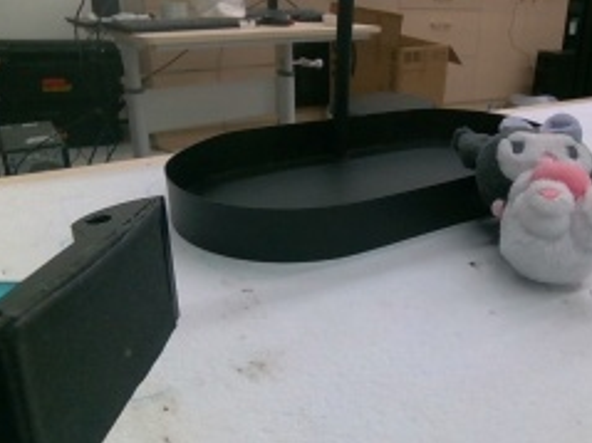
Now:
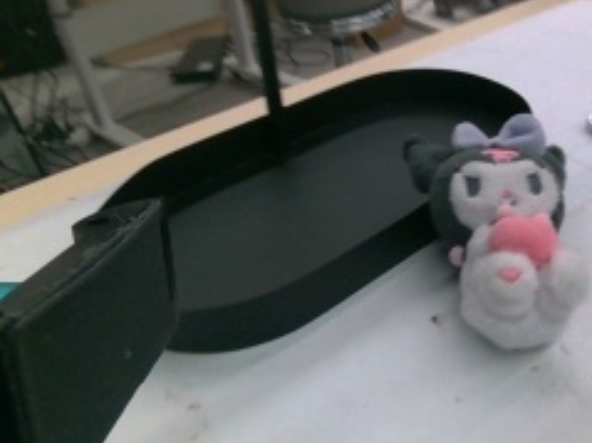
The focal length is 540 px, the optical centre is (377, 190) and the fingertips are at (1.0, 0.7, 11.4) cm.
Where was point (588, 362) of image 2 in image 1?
out of view
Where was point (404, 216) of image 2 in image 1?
[451, 180]
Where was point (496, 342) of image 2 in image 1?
[530, 277]
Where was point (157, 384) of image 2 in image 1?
[214, 274]
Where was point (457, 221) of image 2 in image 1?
[500, 174]
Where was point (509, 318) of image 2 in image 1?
[545, 237]
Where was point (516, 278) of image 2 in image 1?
[555, 196]
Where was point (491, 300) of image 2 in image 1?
[531, 216]
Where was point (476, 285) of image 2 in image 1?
[517, 210]
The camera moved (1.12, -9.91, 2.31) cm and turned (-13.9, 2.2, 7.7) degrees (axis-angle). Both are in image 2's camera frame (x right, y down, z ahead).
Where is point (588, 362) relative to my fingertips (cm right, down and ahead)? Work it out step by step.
Same point in image 1: out of view, so can't triangulate
Depth ≈ 23.4 cm
Right of the camera = (x - centre x) × depth / focal length = (588 - 377) × 23.4 / 540 = 9.1 cm
Down from the camera = (y - centre y) × depth / focal length = (362 - 190) × 23.4 / 540 = 7.5 cm
Offset = (right, down, depth) - fingertips = (9.1, 7.5, 23.4) - (1.0, 0.7, 11.4) = (8.1, 6.8, 12.0) cm
Between the fingers? no
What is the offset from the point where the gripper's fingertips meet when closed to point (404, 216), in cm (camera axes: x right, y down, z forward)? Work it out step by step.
Same point in image 1: (451, 180)
Lens distortion: small
Without the rotation = (451, 180) rotated by (13.9, -2.2, -7.7) degrees = (421, 38)
Shift in y = 38 - 216 = -178 px
Pixels from centre = 38 - 190 = -152 px
Depth = (focal length × move down - pixels from centre × move ahead) / shift = (540 × (-9.91) - (-152) × 2.31) / (-178) = (-5351.4 - (-351.12)) / (-178) = -5000.28 / (-178) = 28.1 cm
Right of the camera = (x - centre x) × depth / focal length = (404 - 377) × 28.1 / 540 = 1.4 cm
Down from the camera = (y - centre y) × depth / focal length = (216 - 190) × 28.1 / 540 = 1.4 cm
Offset = (right, down, depth) - fingertips = (1.4, 1.4, 28.1) - (1.0, 0.7, 11.4) = (0.4, 0.7, 16.7) cm
Between the fingers? no
